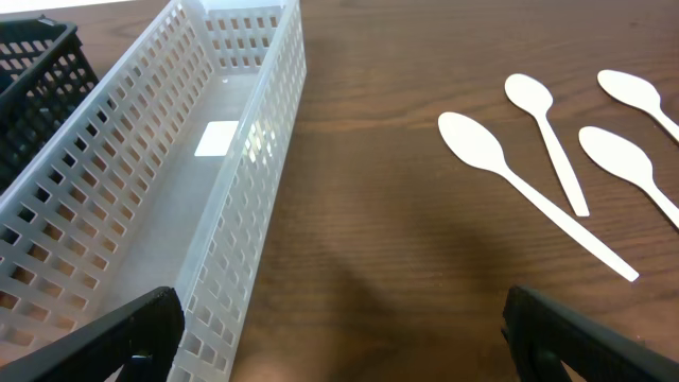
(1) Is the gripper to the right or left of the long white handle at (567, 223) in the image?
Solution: left
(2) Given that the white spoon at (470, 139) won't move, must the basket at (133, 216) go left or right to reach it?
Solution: right
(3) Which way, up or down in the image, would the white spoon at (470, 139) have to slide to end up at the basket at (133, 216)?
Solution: down
